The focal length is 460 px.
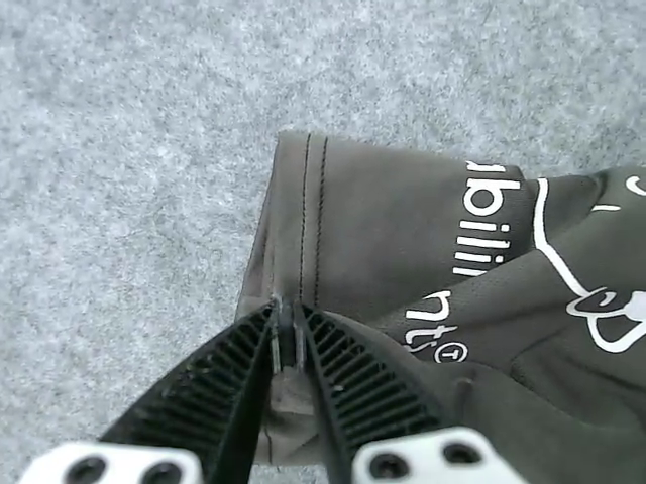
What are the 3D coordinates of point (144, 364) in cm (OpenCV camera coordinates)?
(-7.3, 5.6, 20.3)

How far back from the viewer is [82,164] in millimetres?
200

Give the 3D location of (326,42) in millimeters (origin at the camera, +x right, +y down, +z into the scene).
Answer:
(6, -80, 191)

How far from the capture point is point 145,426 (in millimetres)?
83

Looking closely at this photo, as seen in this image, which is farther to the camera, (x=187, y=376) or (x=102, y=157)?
(x=102, y=157)

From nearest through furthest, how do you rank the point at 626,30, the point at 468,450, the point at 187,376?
the point at 468,450 < the point at 187,376 < the point at 626,30

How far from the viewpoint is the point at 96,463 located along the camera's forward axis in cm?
7.2

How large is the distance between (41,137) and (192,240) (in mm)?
80

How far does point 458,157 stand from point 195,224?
114 mm

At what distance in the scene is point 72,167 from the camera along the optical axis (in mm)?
201

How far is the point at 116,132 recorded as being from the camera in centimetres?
19.8

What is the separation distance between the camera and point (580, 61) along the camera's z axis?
0.185 m

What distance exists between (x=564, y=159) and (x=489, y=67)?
48mm

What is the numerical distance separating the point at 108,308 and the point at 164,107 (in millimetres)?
91

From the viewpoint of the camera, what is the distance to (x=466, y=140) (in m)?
0.189

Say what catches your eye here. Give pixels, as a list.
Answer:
- dark shirt (404, 243)

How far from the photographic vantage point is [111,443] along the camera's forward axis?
77mm

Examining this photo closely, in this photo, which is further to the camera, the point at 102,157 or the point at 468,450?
the point at 102,157
